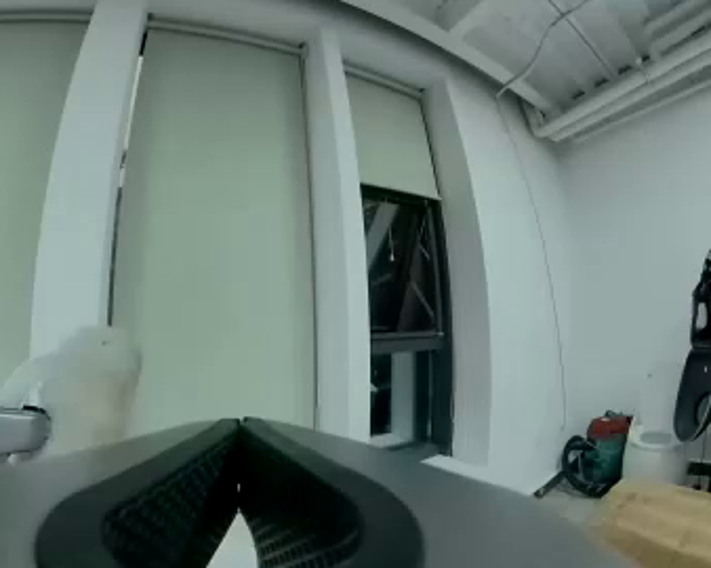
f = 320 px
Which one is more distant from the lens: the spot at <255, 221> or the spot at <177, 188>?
the spot at <255, 221>
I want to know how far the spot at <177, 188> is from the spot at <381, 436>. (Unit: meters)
1.76 meters
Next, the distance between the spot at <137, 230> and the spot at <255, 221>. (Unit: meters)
0.46 meters
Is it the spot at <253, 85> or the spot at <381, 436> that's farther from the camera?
the spot at <381, 436>
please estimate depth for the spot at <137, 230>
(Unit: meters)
0.93 meters
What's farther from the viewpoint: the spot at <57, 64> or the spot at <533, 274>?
the spot at <533, 274>
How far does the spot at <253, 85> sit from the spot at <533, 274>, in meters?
1.90 meters
